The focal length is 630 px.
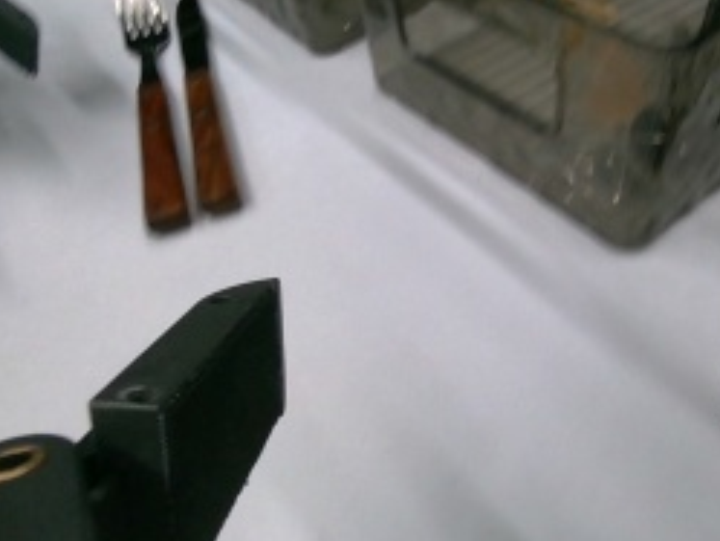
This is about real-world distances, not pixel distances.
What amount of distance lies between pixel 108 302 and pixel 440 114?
0.142 metres

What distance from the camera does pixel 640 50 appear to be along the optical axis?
0.151 metres

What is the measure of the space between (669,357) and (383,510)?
0.303ft

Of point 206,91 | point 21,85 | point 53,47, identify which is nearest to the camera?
point 206,91

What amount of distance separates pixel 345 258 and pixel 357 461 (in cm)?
7.5

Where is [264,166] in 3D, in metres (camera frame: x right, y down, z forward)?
(-0.038, -0.043, 0.266)

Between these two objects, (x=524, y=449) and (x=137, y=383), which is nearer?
(x=137, y=383)

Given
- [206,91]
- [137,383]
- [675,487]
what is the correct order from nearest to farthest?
1. [137,383]
2. [675,487]
3. [206,91]

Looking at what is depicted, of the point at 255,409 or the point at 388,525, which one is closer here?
the point at 255,409

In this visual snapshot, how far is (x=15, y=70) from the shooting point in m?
0.358

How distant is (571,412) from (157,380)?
0.427ft

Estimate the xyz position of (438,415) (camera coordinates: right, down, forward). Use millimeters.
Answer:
(23, 41, 178)

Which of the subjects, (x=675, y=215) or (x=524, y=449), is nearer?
(x=524, y=449)

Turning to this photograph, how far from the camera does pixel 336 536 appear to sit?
0.162 metres

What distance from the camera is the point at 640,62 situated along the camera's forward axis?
0.153 m

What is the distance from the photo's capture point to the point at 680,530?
5.67 inches

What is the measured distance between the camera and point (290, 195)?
252 mm

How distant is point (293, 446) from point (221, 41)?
0.792ft

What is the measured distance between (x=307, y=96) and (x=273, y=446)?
0.565ft

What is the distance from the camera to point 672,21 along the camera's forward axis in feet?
0.935

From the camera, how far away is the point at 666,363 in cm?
17.3

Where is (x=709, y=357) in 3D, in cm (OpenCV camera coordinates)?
(10.2, 2.5, 17.1)

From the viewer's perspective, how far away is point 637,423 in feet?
0.536
